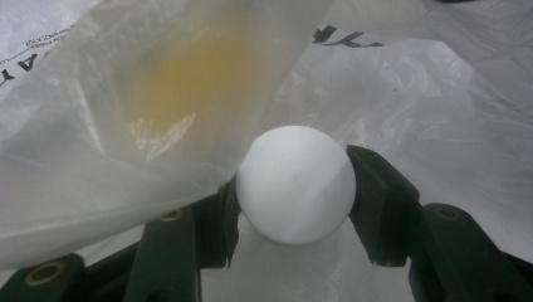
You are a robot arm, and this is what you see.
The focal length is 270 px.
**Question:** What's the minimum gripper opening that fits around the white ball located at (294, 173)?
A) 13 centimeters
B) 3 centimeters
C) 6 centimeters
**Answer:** B

